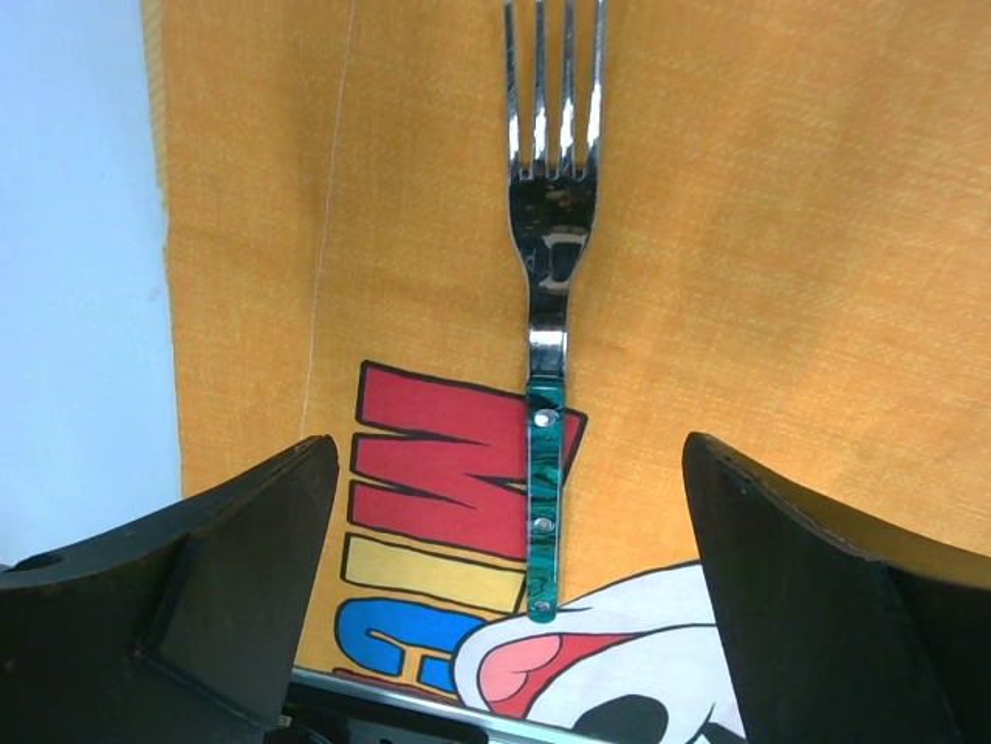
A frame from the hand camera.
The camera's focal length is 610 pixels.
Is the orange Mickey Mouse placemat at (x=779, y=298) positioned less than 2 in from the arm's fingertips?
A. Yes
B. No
B. No

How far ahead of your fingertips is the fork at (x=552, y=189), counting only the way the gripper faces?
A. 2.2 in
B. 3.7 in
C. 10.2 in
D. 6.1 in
A. 2.2 in

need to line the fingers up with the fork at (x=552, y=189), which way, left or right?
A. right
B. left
A. right

